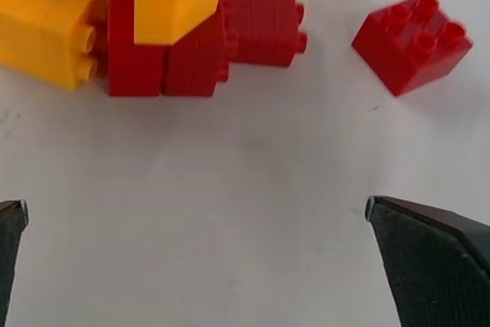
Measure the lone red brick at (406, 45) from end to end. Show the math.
Real size ≈ 3.4 cm
Endpoints: (375, 72), (444, 14)
Size in the image = √((444 − 375)² + (72 − 14)²) = 90 px
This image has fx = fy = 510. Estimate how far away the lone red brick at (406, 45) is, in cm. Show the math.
Distance = focal length × real size ÷ size in the image = 510 × 3.4 ÷ 90 = 19.3 cm
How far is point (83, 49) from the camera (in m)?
0.167
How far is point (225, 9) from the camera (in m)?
0.174
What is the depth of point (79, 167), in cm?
16.9
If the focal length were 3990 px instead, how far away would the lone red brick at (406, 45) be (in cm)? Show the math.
Distance = focal length × real size ÷ size in the image = 3990 × 3.4 ÷ 90 = 150.7 cm
